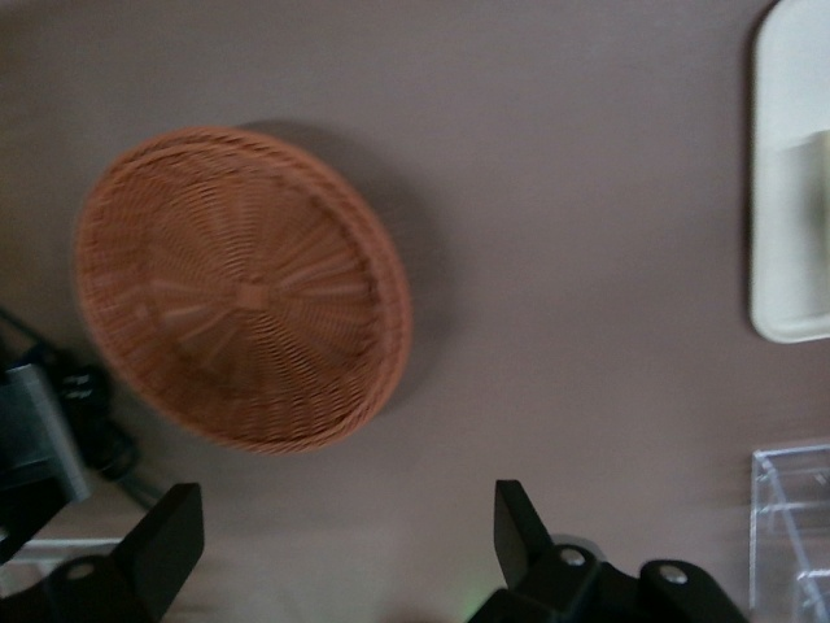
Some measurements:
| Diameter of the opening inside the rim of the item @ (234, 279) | 272mm |
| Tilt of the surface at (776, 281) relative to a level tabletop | 2 degrees |
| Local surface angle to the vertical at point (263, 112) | 90 degrees |
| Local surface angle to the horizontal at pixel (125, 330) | 59 degrees |
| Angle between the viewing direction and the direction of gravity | 24 degrees |
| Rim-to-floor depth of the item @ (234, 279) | 43mm |
